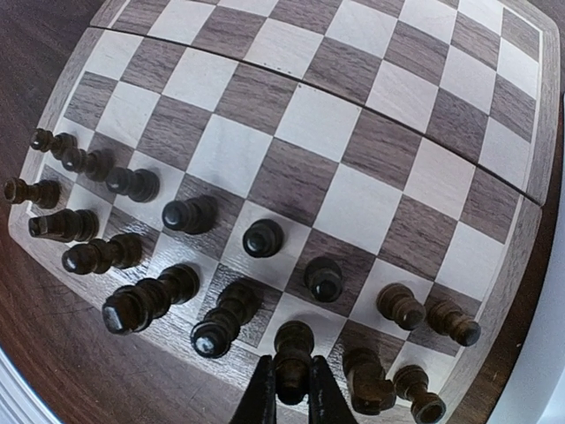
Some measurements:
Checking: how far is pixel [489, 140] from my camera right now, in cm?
Around 12.2 cm
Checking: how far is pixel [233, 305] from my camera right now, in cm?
Around 10.8 cm
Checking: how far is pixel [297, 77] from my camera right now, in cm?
Around 12.8 cm
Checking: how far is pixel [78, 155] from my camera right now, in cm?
Around 10.8 cm
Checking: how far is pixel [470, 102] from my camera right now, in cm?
Around 12.4 cm
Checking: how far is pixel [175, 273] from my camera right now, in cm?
Around 11.5 cm
